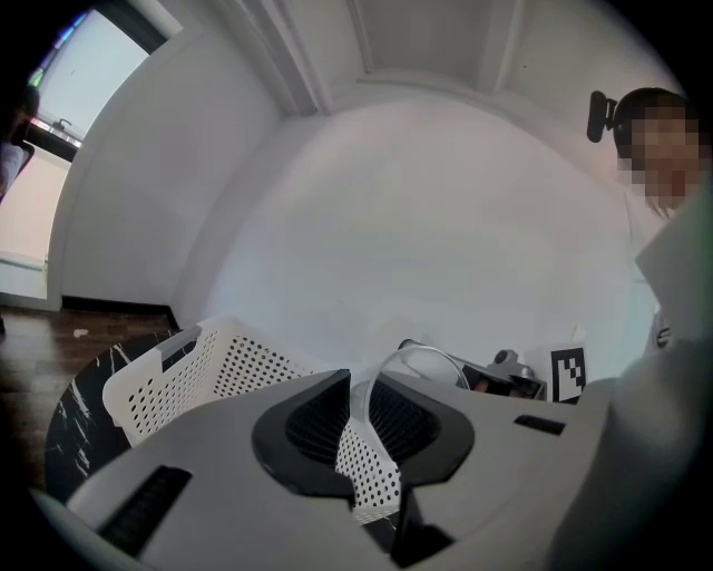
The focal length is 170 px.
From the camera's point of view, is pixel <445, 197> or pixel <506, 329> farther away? Pixel <445, 197>
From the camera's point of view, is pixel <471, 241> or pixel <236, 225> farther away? Pixel <236, 225>
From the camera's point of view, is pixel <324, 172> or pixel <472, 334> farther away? Pixel <324, 172>
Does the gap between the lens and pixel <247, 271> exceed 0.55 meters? Yep
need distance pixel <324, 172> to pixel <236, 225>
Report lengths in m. Roughly 0.629 meters
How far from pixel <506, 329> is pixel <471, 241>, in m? Roughly 0.371 meters
